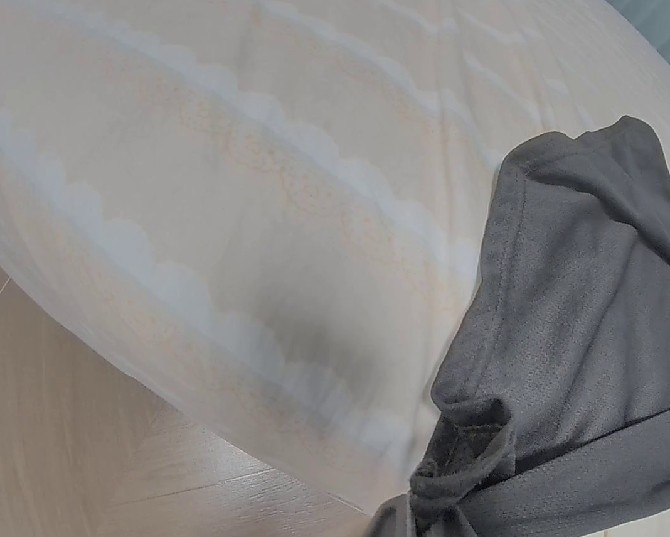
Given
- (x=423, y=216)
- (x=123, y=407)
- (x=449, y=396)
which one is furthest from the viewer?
(x=123, y=407)

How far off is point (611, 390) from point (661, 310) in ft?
0.30

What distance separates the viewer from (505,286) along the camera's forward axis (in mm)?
124

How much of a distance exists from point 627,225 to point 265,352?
21.8 cm

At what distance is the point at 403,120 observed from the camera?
0.15 metres

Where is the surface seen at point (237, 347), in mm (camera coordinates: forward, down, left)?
(105, 24, 32)

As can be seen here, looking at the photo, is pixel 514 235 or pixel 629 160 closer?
pixel 514 235

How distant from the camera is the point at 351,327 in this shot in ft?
0.36

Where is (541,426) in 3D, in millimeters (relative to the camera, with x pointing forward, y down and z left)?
(101, 61, -80)

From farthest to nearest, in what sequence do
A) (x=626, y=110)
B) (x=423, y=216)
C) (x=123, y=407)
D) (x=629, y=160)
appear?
1. (x=123, y=407)
2. (x=626, y=110)
3. (x=629, y=160)
4. (x=423, y=216)

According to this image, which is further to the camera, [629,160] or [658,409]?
[629,160]

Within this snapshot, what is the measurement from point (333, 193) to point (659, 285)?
0.22 m

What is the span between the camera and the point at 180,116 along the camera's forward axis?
13.1cm

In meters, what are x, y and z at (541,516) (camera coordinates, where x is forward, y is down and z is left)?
(0.082, 0.091, -0.074)

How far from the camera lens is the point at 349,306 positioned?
0.365ft

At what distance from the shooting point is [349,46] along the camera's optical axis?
16.9 cm

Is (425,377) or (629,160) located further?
(629,160)

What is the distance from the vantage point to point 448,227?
13.0 cm

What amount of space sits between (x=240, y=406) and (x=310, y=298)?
0.04 meters

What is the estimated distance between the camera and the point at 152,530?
1.221 feet

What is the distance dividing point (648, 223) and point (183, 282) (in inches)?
10.29

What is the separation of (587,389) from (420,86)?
17.5 cm

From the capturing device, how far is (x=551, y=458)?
96 millimetres
